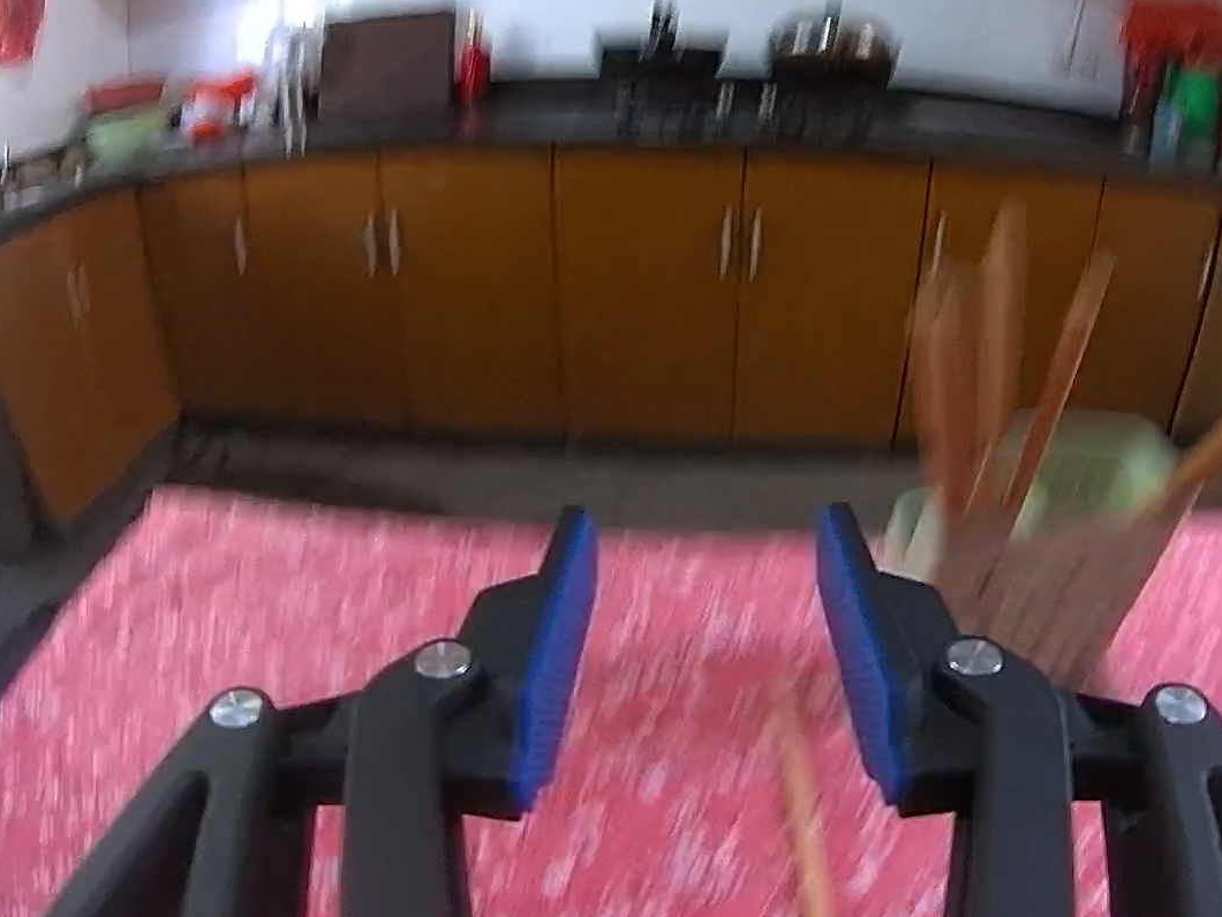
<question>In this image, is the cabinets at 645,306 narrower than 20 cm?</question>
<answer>Nope.</answer>
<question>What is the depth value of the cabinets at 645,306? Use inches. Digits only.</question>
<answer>58.4</answer>
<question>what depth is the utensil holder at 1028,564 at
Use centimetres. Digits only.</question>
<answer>25.8</answer>
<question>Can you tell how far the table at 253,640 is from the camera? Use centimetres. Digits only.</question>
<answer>33.5</answer>
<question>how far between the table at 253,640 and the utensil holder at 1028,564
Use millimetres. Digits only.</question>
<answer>418</answer>
